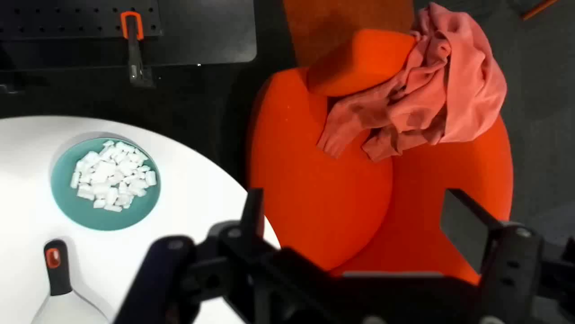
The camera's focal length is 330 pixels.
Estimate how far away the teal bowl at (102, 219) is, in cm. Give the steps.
Physical size ≈ 17.5 cm
Opposite edges: (105, 137), (105, 230)
Apparent size = 230 - 137 = 93 px
Depth = focal length × physical size / apparent size = 330 × 17.5 / 93 = 62.1 cm
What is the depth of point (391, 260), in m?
1.167
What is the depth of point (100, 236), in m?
0.667
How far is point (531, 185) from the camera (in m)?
2.028
